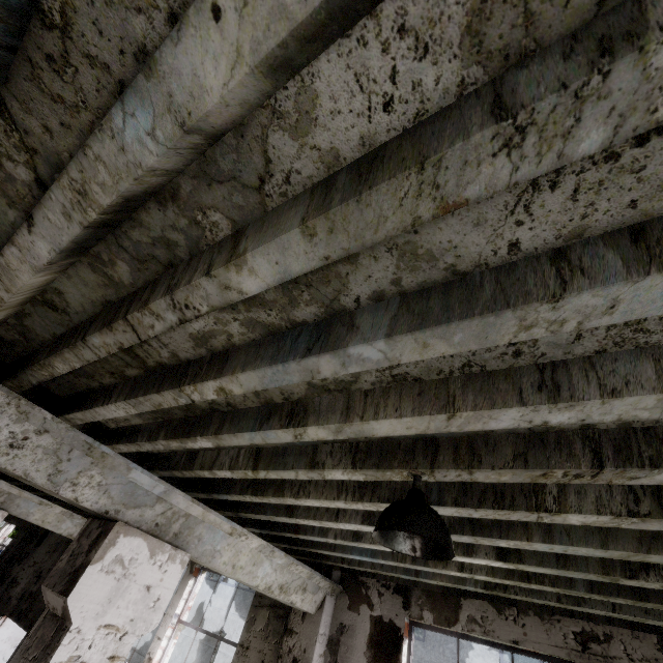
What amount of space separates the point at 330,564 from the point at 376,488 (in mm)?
2909

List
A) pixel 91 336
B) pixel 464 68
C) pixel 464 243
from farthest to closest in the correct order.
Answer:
pixel 91 336
pixel 464 243
pixel 464 68

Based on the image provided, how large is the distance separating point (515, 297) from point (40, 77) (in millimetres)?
1689

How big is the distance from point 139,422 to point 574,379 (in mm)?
3363

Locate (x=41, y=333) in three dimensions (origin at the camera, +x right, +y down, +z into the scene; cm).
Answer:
(-206, 1, 235)

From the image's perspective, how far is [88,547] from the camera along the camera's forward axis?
8.88 ft

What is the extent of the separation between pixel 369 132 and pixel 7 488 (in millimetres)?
9183

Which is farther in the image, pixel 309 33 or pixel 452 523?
pixel 452 523

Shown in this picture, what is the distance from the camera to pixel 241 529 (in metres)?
3.61

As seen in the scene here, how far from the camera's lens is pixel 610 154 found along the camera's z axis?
84 centimetres

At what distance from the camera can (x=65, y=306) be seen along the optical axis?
2.02 metres

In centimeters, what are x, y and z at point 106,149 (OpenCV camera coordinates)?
(-69, -56, 102)

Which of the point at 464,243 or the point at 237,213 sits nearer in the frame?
the point at 464,243

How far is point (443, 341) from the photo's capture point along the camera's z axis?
3.95 feet

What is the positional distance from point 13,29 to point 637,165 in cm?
178

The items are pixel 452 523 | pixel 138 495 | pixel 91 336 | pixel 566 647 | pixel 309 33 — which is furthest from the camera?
pixel 566 647

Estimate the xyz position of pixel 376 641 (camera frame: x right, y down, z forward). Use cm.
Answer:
(55, 381, 407)

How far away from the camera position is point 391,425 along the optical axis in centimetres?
170

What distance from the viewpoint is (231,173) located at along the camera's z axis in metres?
1.14

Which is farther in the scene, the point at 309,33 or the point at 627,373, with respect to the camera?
the point at 627,373

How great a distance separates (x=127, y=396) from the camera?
2.39 meters

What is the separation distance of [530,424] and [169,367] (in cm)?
210

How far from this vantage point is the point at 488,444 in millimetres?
1798
